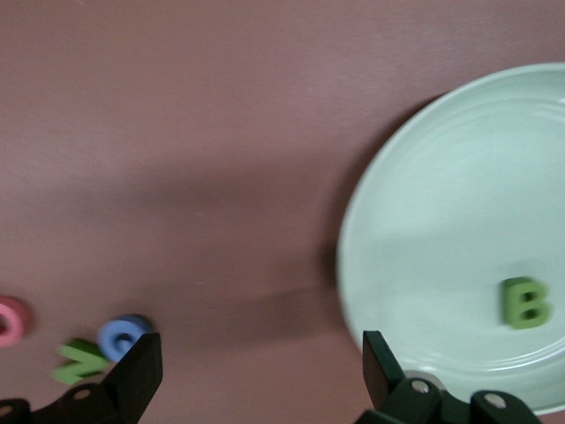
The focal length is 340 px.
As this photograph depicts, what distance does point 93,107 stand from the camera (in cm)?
19.7

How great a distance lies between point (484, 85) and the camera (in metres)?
0.166

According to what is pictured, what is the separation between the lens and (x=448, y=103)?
17.0cm

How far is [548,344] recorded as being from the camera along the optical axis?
0.213 m

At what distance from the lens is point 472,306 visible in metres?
0.212

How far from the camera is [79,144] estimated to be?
202 millimetres

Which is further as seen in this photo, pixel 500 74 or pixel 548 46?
pixel 548 46

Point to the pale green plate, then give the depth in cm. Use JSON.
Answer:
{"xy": [458, 230], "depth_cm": 20.3}

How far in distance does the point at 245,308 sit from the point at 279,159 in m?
0.098

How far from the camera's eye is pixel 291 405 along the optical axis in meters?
0.237

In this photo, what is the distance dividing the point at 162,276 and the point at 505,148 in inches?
8.62

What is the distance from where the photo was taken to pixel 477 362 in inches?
8.50

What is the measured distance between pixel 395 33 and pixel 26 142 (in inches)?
8.80

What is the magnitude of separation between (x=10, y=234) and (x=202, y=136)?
0.142 m

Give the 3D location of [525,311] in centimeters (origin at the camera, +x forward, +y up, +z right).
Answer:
(21.0, -6.1, 14.9)

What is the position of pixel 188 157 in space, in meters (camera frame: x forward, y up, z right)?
(0.202, 0.033, -0.057)

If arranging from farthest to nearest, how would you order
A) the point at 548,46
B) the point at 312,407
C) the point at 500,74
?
the point at 312,407 > the point at 548,46 > the point at 500,74

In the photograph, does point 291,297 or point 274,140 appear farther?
point 291,297
